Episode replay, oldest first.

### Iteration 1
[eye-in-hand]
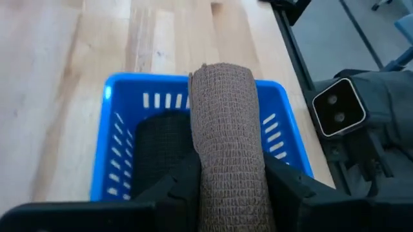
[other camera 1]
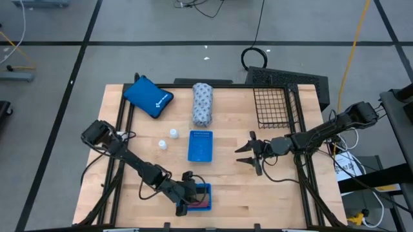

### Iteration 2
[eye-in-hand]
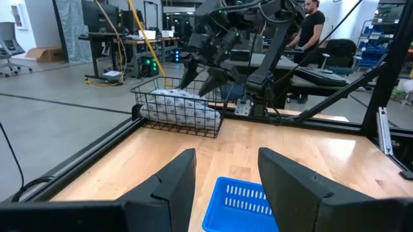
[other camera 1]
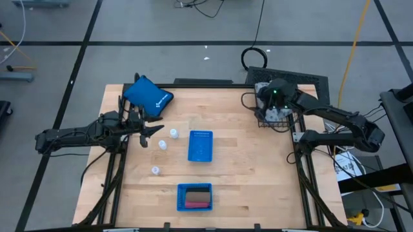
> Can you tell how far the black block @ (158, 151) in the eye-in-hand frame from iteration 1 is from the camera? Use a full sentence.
From the lens, the black block @ (158, 151) in the eye-in-hand frame from iteration 1 is about 11.8 centimeters away.
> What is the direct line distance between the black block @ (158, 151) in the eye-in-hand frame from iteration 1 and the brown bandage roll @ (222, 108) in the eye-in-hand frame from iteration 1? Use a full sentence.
The black block @ (158, 151) in the eye-in-hand frame from iteration 1 and the brown bandage roll @ (222, 108) in the eye-in-hand frame from iteration 1 sit about 4.7 centimeters from each other.
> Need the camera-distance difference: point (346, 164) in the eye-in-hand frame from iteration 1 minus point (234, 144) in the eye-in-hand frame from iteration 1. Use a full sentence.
Point (346, 164) in the eye-in-hand frame from iteration 1 is farther from the camera than point (234, 144) in the eye-in-hand frame from iteration 1 by 10.1 centimeters.
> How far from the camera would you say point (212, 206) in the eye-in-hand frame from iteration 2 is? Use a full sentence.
The photo places point (212, 206) in the eye-in-hand frame from iteration 2 at a depth of 30.7 centimeters.
